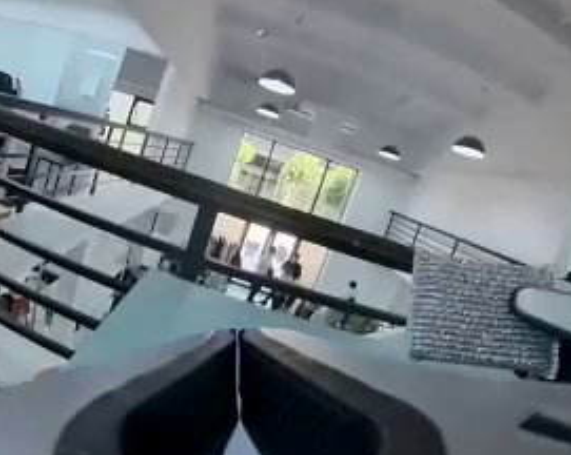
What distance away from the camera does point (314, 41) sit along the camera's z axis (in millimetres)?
4896

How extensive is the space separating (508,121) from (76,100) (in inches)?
302.73

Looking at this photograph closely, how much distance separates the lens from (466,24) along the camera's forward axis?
3.527 metres

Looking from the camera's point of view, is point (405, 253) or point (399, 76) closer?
point (405, 253)

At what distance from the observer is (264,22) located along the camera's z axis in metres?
4.648

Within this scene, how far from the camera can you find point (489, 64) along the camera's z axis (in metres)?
4.200

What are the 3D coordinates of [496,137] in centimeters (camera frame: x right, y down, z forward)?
(415.7, -160.0, 564.5)

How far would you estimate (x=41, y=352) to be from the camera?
1.036 meters

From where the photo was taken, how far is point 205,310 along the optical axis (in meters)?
0.730

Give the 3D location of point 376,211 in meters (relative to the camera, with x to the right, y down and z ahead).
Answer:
(1.919, -0.310, 6.761)

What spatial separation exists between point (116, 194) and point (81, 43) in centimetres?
278.3

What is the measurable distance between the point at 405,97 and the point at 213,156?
13.264 ft

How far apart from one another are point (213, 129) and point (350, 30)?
3.306 meters

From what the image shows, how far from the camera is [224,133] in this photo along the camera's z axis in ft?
20.524

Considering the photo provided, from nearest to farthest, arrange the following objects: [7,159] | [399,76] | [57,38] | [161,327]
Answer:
[161,327]
[7,159]
[57,38]
[399,76]

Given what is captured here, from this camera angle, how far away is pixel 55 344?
3.208 ft
